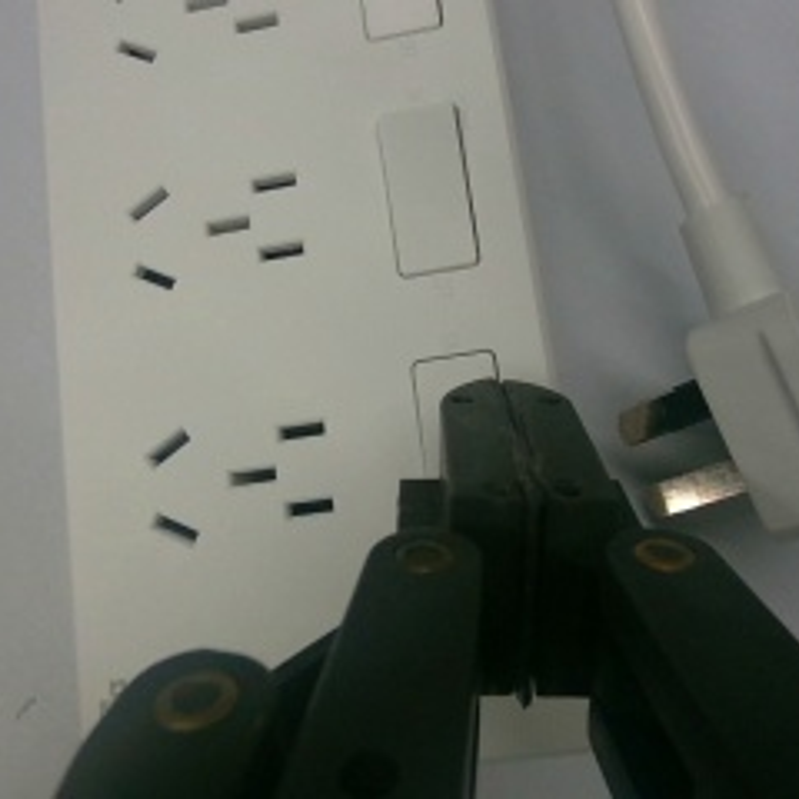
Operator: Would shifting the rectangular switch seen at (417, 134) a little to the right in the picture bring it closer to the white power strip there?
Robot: no
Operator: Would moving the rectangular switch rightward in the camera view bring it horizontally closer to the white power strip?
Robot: no
